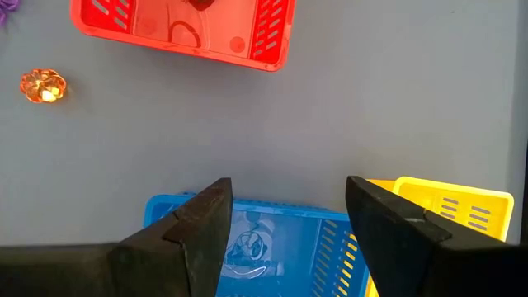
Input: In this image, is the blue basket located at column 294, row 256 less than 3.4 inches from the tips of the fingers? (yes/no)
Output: No.
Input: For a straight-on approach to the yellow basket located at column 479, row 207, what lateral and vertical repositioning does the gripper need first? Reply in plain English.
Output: Jog 6.9 inches to the right and 2.9 inches down.
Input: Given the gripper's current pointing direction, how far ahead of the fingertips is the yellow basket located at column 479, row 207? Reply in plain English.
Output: 3.9 inches or so.
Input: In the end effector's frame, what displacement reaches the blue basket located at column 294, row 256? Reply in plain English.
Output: Using the gripper's own axes, the move from the fingertips to the blue basket located at column 294, row 256 is 0.7 inches to the right, 4.6 inches down and 3.5 inches forward.
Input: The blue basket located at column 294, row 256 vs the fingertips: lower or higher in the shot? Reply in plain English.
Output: The blue basket located at column 294, row 256 is lower in the shot.
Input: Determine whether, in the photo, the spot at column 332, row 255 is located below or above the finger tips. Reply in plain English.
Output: The spot at column 332, row 255 appears below the finger tips in the photo.
